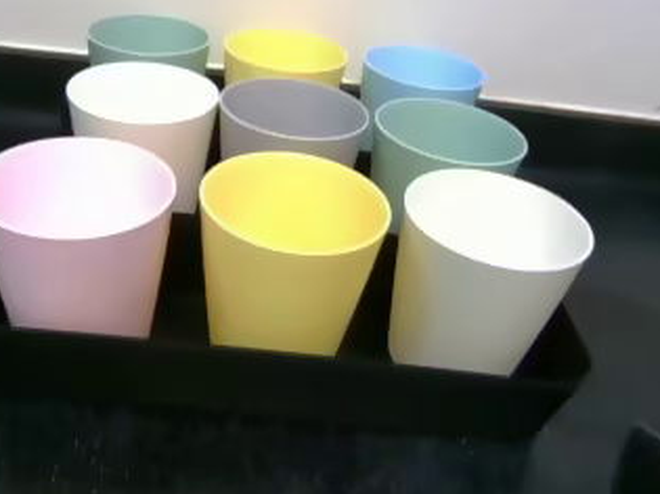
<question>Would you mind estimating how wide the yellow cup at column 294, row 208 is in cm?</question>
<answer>6.4 cm.</answer>
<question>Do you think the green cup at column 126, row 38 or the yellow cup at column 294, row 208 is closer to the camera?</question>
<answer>The yellow cup.</answer>
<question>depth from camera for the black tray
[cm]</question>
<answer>27.2 cm.</answer>
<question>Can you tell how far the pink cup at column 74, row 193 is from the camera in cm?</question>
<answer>29.3 cm.</answer>
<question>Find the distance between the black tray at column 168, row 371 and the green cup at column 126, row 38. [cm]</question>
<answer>26.3 cm.</answer>
